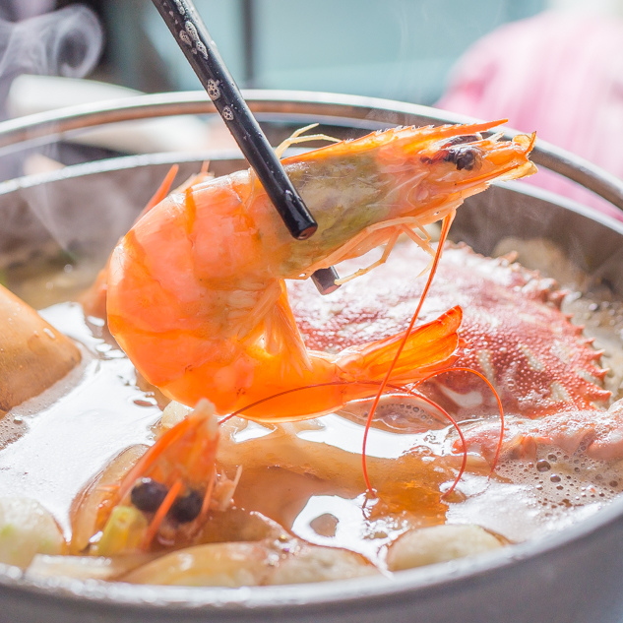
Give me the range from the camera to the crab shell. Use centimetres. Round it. 28 cm
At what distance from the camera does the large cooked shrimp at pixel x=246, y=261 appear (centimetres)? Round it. 23 cm
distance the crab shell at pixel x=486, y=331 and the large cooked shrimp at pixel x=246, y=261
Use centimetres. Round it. 8 cm
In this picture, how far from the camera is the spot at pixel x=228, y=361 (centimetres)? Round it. 24 cm
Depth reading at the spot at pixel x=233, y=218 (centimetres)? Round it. 23 cm
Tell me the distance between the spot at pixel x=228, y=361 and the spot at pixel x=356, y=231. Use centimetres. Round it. 4 cm
